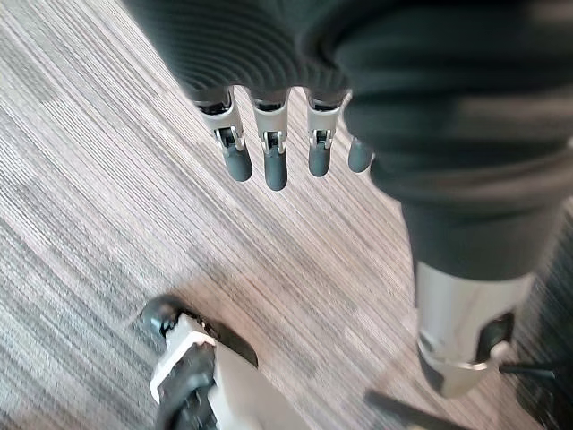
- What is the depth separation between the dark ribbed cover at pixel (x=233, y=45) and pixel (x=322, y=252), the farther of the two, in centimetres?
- 43.4 cm
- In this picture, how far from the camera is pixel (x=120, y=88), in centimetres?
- 45.7 cm
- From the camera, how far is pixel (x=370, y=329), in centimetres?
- 49.2 cm
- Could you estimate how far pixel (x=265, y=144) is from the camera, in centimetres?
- 13.9 cm
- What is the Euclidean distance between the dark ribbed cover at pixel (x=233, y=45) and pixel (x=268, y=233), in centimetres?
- 41.7 cm
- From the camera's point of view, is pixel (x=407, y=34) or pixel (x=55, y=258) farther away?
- pixel (x=55, y=258)
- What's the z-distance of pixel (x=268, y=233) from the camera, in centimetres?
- 47.7 cm
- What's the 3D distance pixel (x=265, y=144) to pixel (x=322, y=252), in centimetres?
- 37.9 cm
